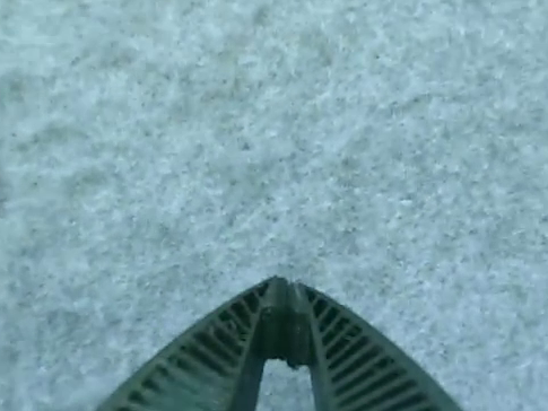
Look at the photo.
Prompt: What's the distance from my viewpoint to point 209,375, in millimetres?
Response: About 94 mm

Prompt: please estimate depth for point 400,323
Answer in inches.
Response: About 5.5 in

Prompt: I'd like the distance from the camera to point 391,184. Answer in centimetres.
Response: About 14.7 cm

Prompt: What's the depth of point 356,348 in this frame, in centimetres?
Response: About 10.2 cm

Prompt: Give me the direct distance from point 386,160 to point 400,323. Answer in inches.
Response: About 1.8 in

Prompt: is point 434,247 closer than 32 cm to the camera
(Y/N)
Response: Y

